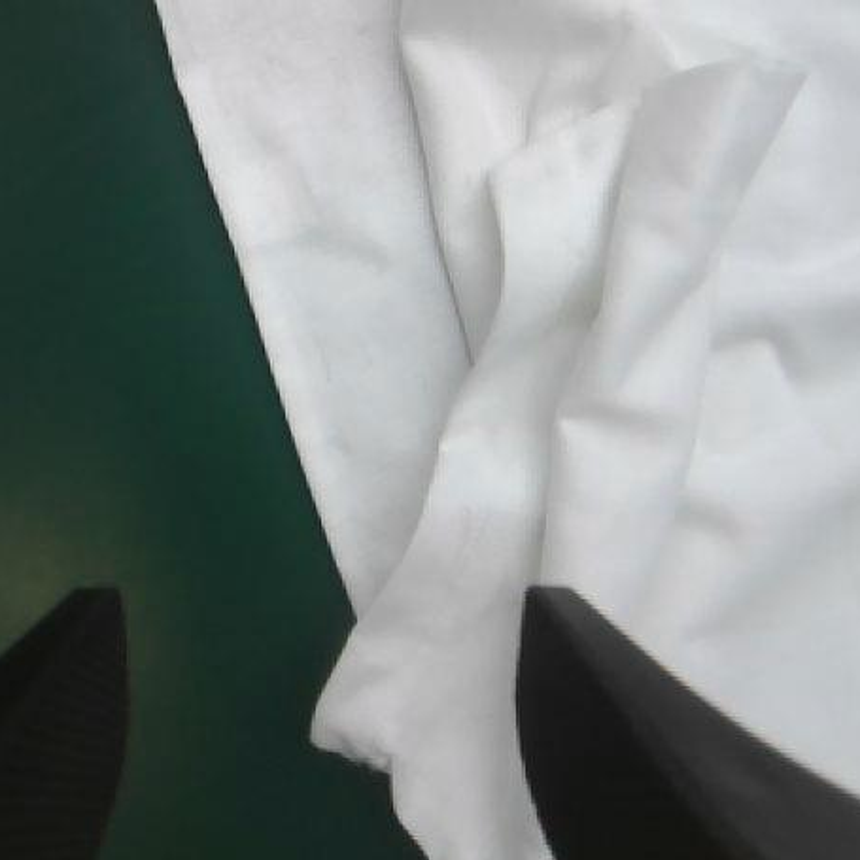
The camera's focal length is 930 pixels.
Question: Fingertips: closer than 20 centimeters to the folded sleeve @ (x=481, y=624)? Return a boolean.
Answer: true

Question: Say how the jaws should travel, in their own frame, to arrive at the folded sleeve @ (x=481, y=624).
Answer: right 4.1 centimeters, then down 6.6 centimeters, then forward 10.4 centimeters

